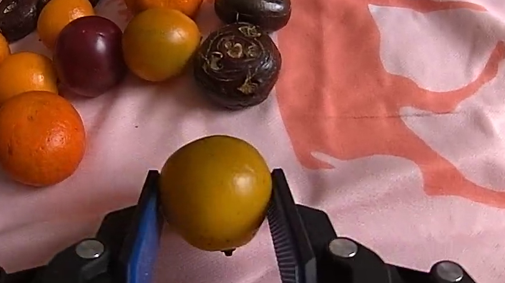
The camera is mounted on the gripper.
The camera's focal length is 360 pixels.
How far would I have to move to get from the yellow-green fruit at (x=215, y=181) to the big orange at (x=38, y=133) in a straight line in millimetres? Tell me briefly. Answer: 84 millimeters
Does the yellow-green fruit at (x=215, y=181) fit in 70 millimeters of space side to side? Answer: Yes.
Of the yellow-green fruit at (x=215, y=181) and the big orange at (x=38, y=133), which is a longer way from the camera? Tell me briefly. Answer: The big orange sits farther back.
